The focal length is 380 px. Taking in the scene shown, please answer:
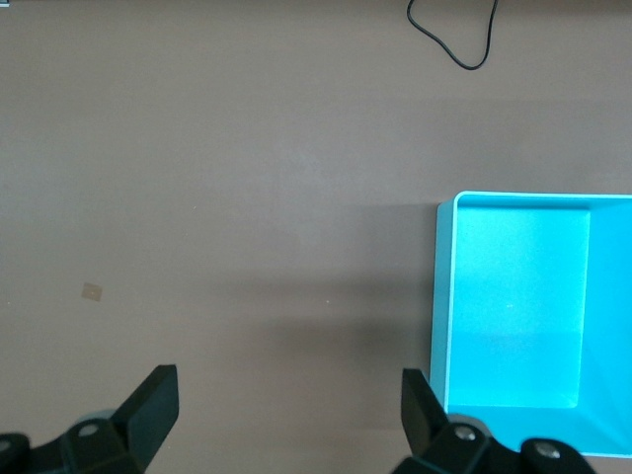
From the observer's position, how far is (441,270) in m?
0.507

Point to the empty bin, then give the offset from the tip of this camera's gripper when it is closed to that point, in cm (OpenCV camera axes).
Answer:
[439,297], offset (17.5, 2.0, 35.3)

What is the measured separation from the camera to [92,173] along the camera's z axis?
55.3 centimetres

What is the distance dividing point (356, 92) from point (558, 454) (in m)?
0.515

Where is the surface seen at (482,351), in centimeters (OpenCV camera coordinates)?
(23.8, 16.3, 55.2)

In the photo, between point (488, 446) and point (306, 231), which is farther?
point (306, 231)

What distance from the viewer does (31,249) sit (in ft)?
1.844

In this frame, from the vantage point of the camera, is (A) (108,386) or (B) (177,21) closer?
(B) (177,21)

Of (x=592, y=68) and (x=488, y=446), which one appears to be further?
(x=592, y=68)

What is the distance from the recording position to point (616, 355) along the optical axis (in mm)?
491

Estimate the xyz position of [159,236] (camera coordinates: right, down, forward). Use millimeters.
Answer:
(-232, -3, 556)

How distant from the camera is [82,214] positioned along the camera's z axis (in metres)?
0.557

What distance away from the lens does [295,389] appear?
0.565 metres

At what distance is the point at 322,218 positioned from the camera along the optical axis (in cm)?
54.9

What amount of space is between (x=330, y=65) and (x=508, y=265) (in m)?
0.380

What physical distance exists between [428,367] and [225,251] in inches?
13.43

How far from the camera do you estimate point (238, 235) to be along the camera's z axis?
21.79 inches

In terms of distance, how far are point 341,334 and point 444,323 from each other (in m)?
0.154
